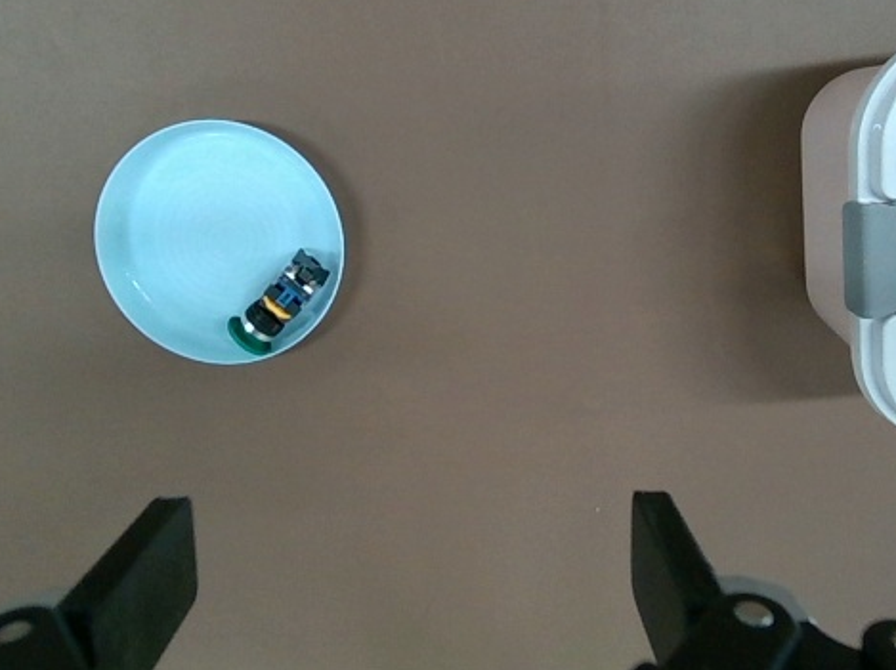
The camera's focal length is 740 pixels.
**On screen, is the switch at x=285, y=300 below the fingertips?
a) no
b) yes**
a

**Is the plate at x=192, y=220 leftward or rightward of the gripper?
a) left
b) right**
a

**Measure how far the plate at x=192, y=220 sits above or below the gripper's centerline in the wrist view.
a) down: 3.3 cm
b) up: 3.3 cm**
b

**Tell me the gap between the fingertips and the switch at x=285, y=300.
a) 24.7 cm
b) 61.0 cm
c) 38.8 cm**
c

